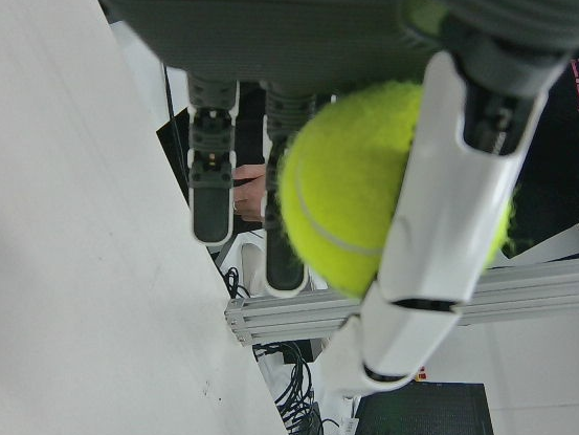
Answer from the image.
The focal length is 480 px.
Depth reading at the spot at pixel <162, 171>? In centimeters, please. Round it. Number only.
59
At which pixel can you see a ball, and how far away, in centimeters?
<366, 187>, 10 centimeters
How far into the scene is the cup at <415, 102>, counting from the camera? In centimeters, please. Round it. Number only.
no cup in this image
